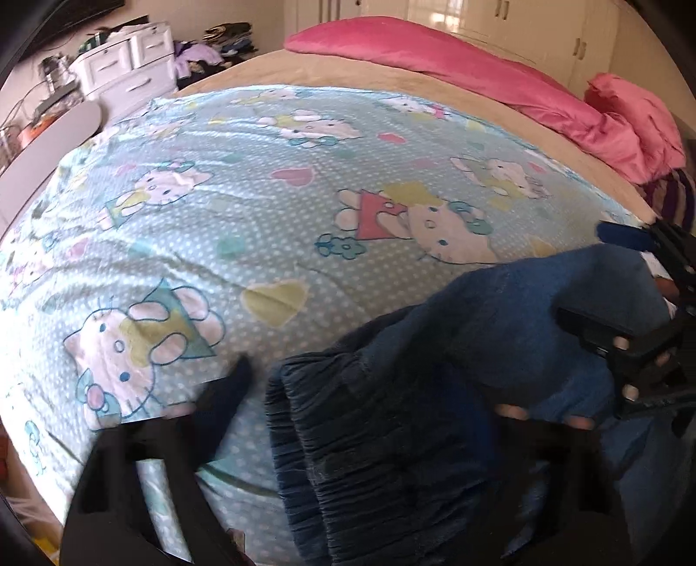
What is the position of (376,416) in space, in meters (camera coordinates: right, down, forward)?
(0.012, 0.050, 0.095)

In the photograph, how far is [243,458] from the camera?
0.312 feet

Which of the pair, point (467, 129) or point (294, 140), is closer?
point (294, 140)

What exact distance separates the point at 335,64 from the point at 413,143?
0.563 metres

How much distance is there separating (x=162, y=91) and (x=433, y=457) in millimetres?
1648

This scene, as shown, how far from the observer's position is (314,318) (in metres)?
0.140

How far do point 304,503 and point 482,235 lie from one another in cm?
20.6

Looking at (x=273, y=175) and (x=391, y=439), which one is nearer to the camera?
(x=391, y=439)

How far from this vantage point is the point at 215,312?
0.449 ft

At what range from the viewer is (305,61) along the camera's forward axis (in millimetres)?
586

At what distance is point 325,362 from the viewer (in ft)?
0.350

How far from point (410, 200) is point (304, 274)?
10.8cm

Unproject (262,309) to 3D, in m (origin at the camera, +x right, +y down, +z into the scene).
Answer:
(-0.045, 0.012, 0.141)

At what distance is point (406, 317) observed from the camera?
4.88 inches

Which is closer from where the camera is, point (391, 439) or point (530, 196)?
point (391, 439)

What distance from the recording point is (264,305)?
14.2cm

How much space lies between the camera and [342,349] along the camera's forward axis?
4.84 inches

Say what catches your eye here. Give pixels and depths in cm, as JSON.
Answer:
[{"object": "pink quilt", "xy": [500, 82], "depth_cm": 48.5}, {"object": "Hello Kitty blanket", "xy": [278, 191], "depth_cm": 19.7}, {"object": "elastic waistband", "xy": [348, 440], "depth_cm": 8.9}]
